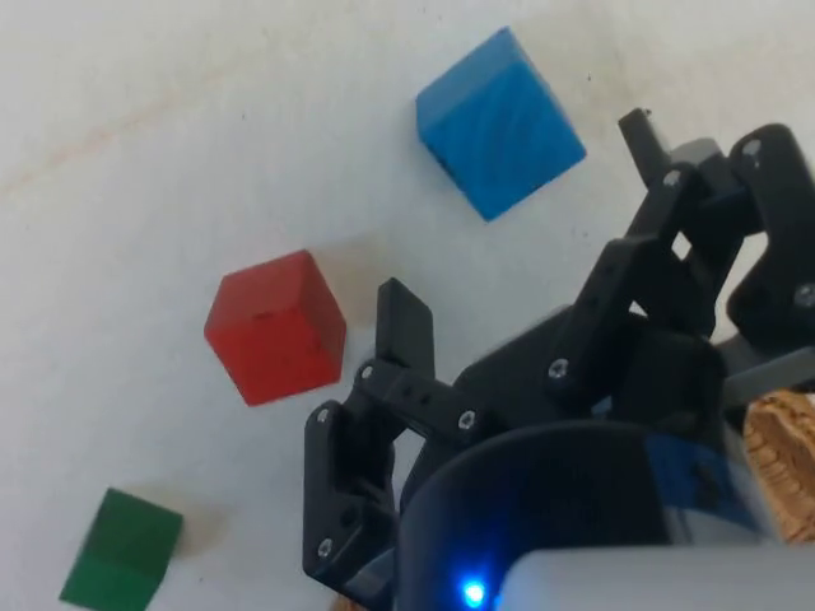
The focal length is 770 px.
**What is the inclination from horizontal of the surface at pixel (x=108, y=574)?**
2 degrees.

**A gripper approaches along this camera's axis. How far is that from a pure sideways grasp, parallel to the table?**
58 degrees.

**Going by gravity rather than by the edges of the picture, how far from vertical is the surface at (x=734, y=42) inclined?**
90 degrees.

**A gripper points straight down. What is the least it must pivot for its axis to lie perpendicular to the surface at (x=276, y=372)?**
2 degrees.

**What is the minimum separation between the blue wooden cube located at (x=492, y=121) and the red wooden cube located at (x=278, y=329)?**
90 mm.

